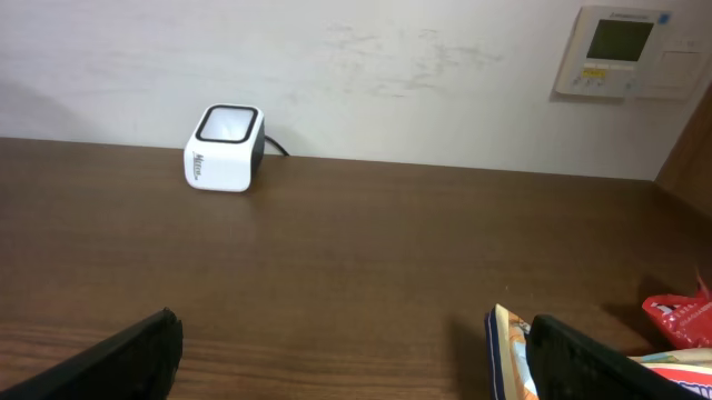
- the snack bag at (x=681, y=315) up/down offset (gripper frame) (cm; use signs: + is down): +14.5
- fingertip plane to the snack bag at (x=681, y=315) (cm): 16.7
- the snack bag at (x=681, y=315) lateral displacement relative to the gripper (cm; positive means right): +27.9
